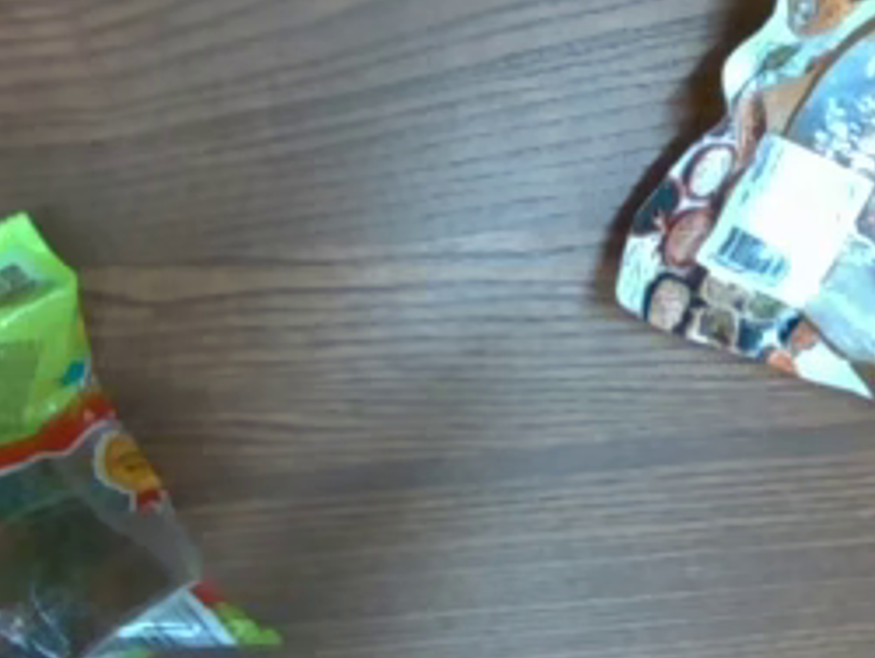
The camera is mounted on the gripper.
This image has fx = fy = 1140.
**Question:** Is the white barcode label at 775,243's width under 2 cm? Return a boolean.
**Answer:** false

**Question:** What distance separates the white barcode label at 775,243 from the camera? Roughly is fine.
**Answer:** around 37 cm

